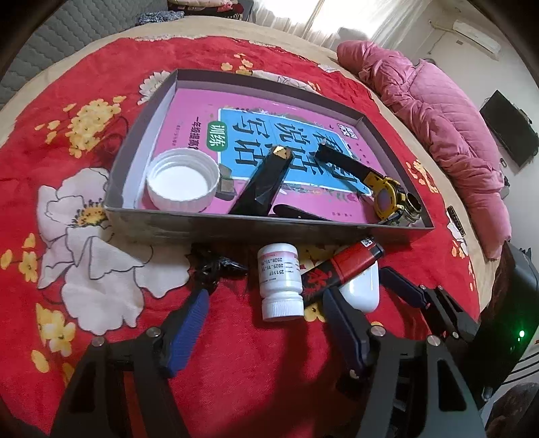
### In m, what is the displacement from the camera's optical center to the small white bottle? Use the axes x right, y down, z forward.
(0.008, 0.025, 0.121)

